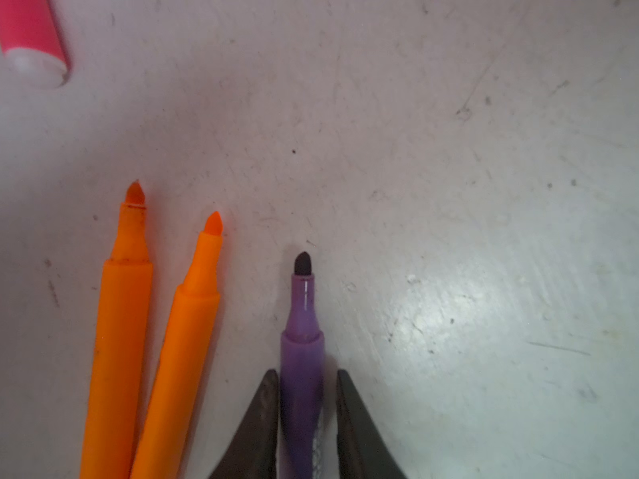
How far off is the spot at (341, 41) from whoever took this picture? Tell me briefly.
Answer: The z-distance from the camera to the spot at (341, 41) is 9.3 cm.
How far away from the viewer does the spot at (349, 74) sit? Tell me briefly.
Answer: The spot at (349, 74) is at a depth of 9.4 cm.
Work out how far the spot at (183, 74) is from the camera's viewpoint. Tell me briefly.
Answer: Seen from the camera, the spot at (183, 74) lies at a depth of 9.3 cm.
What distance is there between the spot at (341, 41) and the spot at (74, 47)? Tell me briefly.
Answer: Measured point to point, the spot at (341, 41) and the spot at (74, 47) are 9.7 cm apart.
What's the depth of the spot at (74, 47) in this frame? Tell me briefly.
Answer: The z-distance from the camera to the spot at (74, 47) is 9.2 cm.
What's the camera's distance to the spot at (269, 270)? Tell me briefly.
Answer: The camera is separated from the spot at (269, 270) by 9.7 cm.
